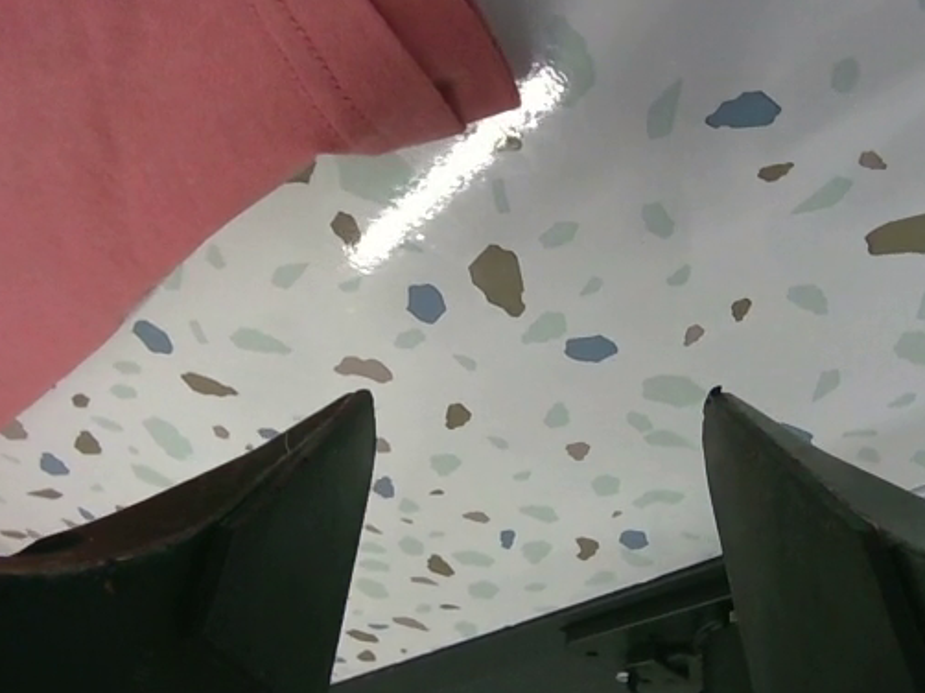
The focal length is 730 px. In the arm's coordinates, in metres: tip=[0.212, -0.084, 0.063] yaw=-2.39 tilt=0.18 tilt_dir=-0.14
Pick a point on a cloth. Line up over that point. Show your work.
Cloth: at (163, 34)
Going straight down, the gripper lands at: (564, 240)
Error right in the image ≈ -0.082 m
Error up in the image ≈ 0.059 m
Image right, in the arm's axes = (cos(yaw), sin(yaw)) = (cos(-2.39), sin(-2.39)) = (-0.731, -0.683)
Image up, in the arm's axes = (-sin(yaw), cos(yaw)) = (0.683, -0.731)
Move = error right · image right + error up · image up = -0.082 · (-0.731, -0.683) + 0.059 · (0.683, -0.731) = (0.100, 0.013) m
New position = tip + move = (0.212, -0.084) + (0.100, 0.013) = (0.312, -0.071) m
Length of the move = √(0.100² + 0.013²) = 0.101 m
Lined up before the move (within 0.02 m)? 0.101 ≥ 0.02, so no
